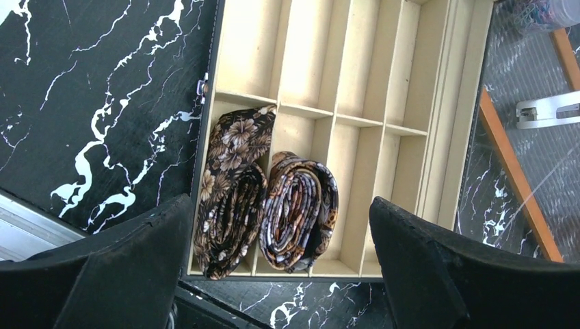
Does shifting the gripper rightward move it toward the compartmented box at pixel (363, 65)? yes
For the patterned cloth at pixel (301, 203) to reach the compartmented box at pixel (363, 65), which vertical direction in the image does it need to move? up
Keeping the patterned cloth at pixel (301, 203) still, would the gripper need to go left to be in line with it? no
